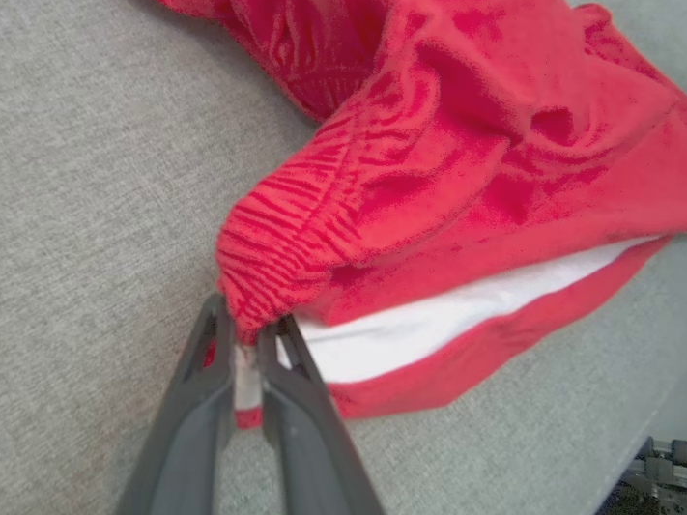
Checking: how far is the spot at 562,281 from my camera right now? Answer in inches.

Depth: 7.4 inches.

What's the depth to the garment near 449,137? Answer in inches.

About 5.7 inches from the camera.

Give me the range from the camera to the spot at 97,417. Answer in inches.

Around 4.5 inches.

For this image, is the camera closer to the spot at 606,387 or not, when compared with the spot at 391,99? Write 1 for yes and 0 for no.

0

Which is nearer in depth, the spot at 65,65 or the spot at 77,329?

The nearer one is the spot at 77,329.

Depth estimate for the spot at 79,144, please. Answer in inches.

The depth is 5.5 inches.

